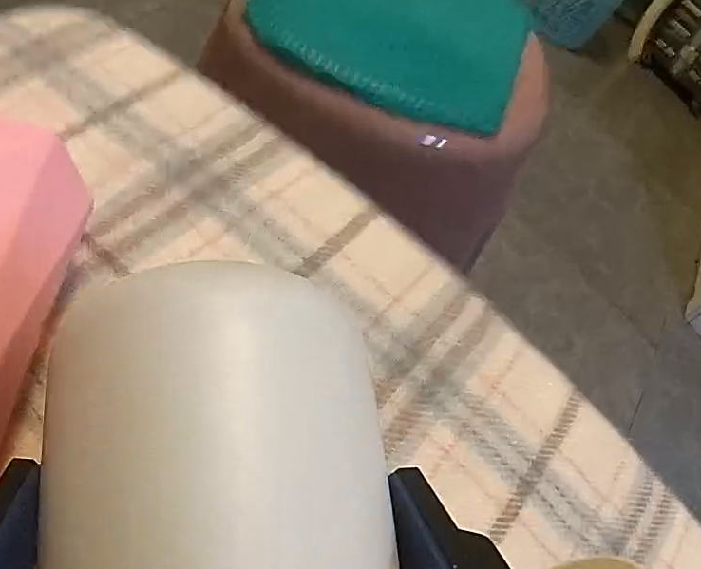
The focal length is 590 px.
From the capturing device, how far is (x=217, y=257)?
7.33 inches

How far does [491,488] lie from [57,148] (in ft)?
0.534

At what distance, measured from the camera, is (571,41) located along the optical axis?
1602 millimetres

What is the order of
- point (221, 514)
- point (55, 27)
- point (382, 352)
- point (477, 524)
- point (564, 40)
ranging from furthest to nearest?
1. point (564, 40)
2. point (55, 27)
3. point (382, 352)
4. point (477, 524)
5. point (221, 514)

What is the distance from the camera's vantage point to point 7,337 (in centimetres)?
10.9

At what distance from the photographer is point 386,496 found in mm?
101

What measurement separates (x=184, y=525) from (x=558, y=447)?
15.2 cm

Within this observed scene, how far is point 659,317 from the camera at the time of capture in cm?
110.1

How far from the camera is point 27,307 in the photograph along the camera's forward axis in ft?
0.389

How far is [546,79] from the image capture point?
0.457 metres

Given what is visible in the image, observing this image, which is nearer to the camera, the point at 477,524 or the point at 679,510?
the point at 477,524

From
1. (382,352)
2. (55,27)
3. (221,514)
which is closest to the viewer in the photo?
(221,514)

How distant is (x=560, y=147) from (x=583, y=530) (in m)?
1.256

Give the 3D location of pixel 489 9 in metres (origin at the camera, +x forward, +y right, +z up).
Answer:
(0.474, 0.134, 0.242)

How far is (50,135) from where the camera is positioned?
5.44 inches

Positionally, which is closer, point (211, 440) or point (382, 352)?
point (211, 440)

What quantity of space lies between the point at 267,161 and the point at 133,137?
5.1cm

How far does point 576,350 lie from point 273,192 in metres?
0.871

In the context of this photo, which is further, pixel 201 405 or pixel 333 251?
pixel 333 251

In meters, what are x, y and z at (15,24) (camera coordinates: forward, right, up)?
(0.221, -0.148, 0.126)

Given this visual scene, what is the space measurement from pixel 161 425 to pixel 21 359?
58mm

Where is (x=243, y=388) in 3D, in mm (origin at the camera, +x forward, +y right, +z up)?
(93, -17, -17)

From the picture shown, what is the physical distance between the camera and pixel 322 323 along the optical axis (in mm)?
111
